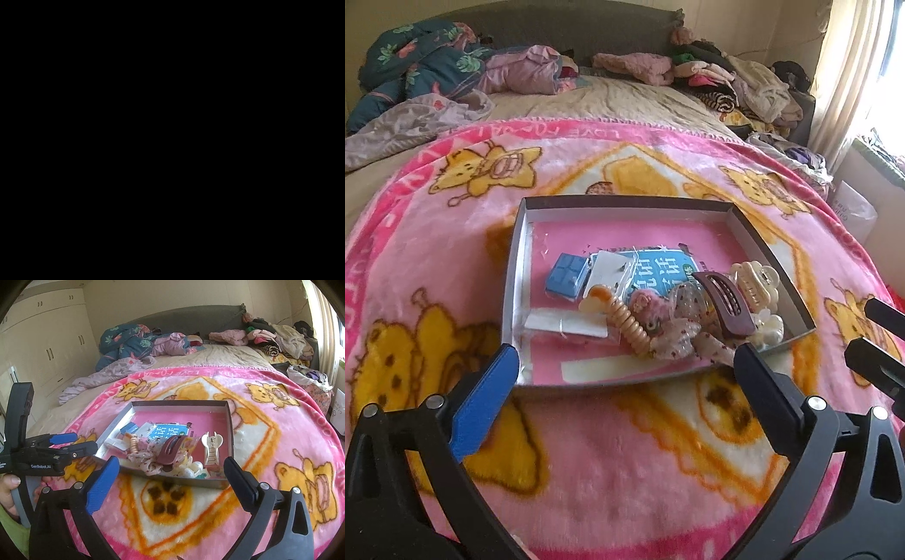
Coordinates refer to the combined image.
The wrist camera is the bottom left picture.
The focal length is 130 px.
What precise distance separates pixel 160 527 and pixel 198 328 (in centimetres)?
208.3

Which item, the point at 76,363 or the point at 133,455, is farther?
the point at 76,363

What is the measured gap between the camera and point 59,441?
0.174m

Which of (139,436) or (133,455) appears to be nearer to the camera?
(133,455)

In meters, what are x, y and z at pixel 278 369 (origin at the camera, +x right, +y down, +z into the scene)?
(1.151, -0.560, 0.991)

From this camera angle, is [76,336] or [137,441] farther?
[76,336]

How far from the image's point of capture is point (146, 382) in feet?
2.085

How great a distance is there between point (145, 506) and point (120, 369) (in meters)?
0.999

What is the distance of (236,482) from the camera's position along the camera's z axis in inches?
3.29

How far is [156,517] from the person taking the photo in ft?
0.587

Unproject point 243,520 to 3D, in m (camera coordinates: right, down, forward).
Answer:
(0.112, 0.154, 0.139)

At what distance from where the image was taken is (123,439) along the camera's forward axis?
306 millimetres

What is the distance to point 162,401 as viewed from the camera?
0.396 meters

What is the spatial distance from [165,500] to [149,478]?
0.053m

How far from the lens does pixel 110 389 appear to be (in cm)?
64.3

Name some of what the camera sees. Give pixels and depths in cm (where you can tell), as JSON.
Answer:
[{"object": "dotted scrunchie", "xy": [149, 463], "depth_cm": 21.4}, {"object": "wardrobe", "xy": [50, 344]}, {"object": "blue packet", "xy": [168, 432], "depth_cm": 32.6}, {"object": "pink cartoon blanket", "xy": [269, 452], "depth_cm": 21.7}, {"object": "shallow box", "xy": [179, 403], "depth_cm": 38.1}, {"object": "coiled hair tie", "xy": [133, 445]}]

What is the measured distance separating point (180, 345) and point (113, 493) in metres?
1.190

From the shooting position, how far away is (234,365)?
2.249ft
